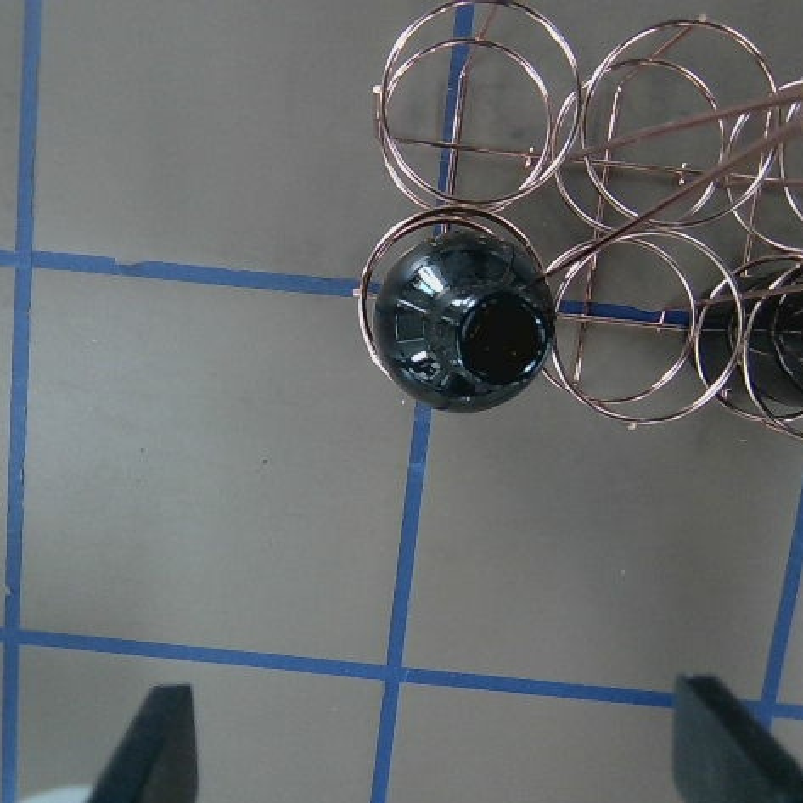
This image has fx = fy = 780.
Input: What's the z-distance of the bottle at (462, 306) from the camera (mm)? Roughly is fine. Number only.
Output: 219
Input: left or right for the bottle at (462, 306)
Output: right
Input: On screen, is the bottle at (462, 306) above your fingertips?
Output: yes
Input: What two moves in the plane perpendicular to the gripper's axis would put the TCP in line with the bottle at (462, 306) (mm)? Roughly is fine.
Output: right by 13 and up by 81
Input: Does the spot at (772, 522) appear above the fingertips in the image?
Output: yes
